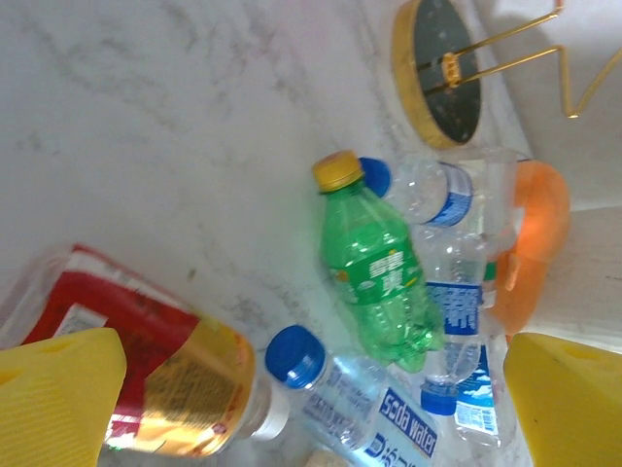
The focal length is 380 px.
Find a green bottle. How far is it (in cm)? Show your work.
Position in the image: (378, 273)
Edge pixels: (334, 281), (413, 245)
Span in the image = sqrt((413 - 334)^2 + (281 - 245)^2) = 87 px
True span ≈ 5.6 cm
Distance from the camera = focal length * true span / span in the image = 380 * 5.6 / 87 = 24.5 cm
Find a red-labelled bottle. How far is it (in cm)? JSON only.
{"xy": [147, 370], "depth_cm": 13.0}
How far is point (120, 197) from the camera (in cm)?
18.2
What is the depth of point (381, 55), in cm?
33.7
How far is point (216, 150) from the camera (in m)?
0.22
